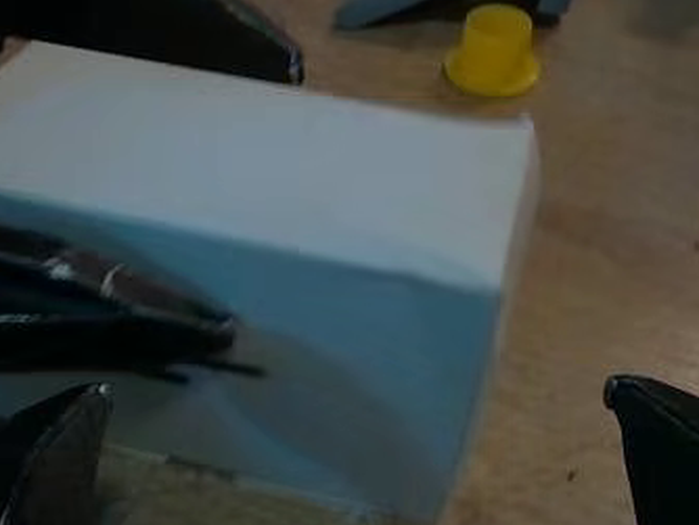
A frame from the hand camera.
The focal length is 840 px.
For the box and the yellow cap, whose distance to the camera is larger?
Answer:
the yellow cap
